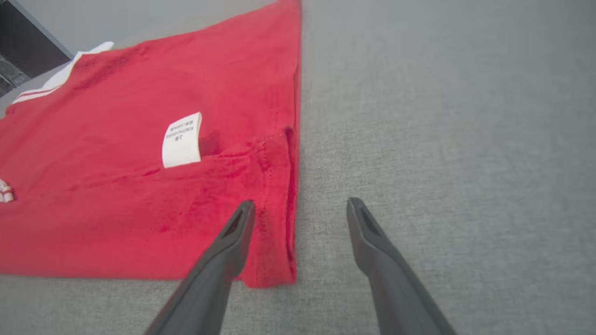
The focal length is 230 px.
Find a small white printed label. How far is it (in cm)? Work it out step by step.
Pixel: (180, 154)
Endpoints: (181, 164), (182, 118)
Apparent size = sqrt((182 - 181)^2 + (164 - 118)^2) = 46 px
Physical size ≈ 2.9 cm
Depth = focal length * physical size / apparent size = 230 * 2.9 / 46 = 14.5 cm
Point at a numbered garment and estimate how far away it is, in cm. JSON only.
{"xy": [110, 217], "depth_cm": 14.8}
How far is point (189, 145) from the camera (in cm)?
13.7
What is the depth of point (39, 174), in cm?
19.7
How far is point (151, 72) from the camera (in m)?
0.226
